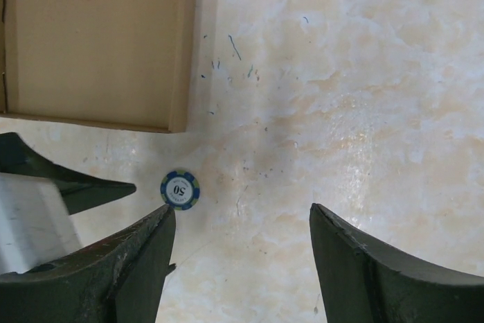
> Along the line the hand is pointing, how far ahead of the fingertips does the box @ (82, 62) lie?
0.186 m
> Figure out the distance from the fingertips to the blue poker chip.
0.159 m
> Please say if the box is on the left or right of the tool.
left
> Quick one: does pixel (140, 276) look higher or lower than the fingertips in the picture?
lower
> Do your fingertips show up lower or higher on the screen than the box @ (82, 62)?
lower
